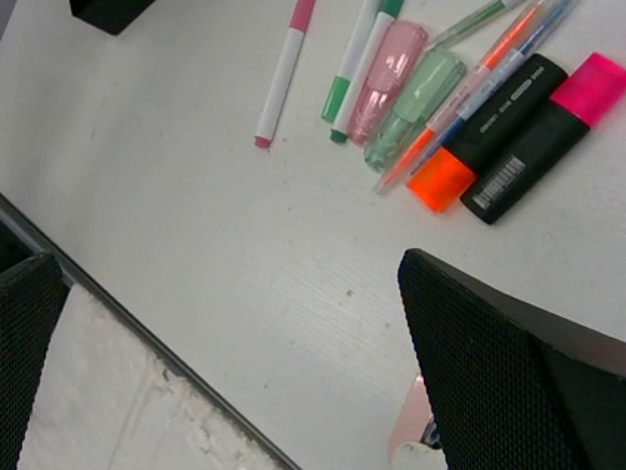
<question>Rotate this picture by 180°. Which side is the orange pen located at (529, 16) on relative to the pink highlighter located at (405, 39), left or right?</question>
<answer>Left</answer>
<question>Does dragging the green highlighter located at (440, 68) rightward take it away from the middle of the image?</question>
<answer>Yes</answer>
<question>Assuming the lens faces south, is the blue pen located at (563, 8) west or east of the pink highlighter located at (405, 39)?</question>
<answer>West</answer>
